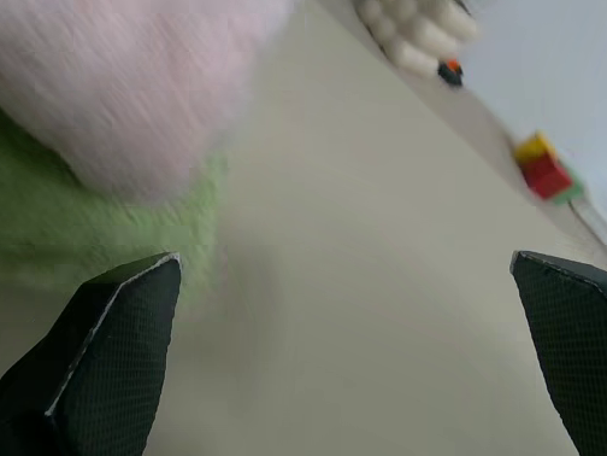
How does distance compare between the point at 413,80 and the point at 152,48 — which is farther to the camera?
the point at 413,80

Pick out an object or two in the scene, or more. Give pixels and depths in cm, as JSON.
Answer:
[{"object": "green towel", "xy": [16, 212], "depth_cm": 8.8}]

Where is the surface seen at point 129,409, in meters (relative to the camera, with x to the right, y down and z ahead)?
(-0.027, 0.029, 0.074)

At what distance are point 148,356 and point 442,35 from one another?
18.76 inches

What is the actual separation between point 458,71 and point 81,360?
638mm

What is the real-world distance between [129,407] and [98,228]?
40mm

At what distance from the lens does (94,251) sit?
100mm

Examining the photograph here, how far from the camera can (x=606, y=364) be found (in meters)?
0.071

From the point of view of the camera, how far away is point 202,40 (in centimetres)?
7.7

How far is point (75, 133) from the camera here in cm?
7.0

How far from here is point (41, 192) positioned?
0.090m

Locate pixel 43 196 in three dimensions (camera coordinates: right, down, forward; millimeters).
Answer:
(-50, -6, 91)

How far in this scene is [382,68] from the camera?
1.456 ft

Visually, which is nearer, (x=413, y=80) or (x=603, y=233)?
(x=413, y=80)

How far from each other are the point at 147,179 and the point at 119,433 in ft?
0.136

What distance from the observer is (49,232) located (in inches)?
3.66

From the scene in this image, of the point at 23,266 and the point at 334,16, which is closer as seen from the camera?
the point at 23,266

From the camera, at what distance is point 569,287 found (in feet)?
0.267
